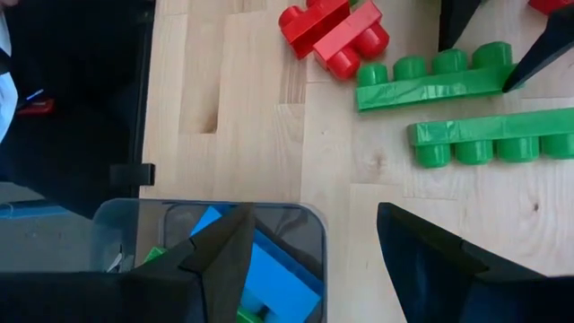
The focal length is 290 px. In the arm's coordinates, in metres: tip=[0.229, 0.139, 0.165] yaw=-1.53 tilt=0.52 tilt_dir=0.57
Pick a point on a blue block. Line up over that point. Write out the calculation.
Blue block: at (275, 286)
Spot straight below the gripper: (352, 198)
Error right in the image ≈ -0.062 m
Error up in the image ≈ -0.075 m
Image right, in the arm's axes = (cos(yaw), sin(yaw)) = (cos(-1.53), sin(-1.53)) = (0.041, -0.999)
Image up, in the arm's axes = (-sin(yaw), cos(yaw)) = (0.999, 0.041)
Move = error right · image right + error up · image up = -0.062 · (0.041, -0.999) + (-0.075) · (0.999, 0.041) = (-0.077, 0.059) m
New position = tip + move = (0.229, 0.139) + (-0.077, 0.059) = (0.152, 0.198) m
Length of the move = √((-0.077)² + 0.059²) = 0.097 m
Already lined up (within 0.02 m)? 0.097 ≥ 0.02, so no
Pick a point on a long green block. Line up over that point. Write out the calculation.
Long green block: at (518, 135)
Spot straight below the gripper: (352, 198)
Error right in the image ≈ 0.127 m
Error up in the image ≈ 0.049 m
Image right, in the arm's axes = (cos(yaw), sin(yaw)) = (cos(-1.53), sin(-1.53)) = (0.041, -0.999)
Image up, in the arm's axes = (-sin(yaw), cos(yaw)) = (0.999, 0.041)
Move = error right · image right + error up · image up = 0.127 · (0.041, -0.999) + 0.049 · (0.999, 0.041) = (0.054, -0.125) m
New position = tip + move = (0.229, 0.139) + (0.054, -0.125) = (0.283, 0.014) m
Length of the move = √(0.054² + (-0.125)²) = 0.136 m
Already lined up (within 0.02 m)? 0.136 ≥ 0.02, so no
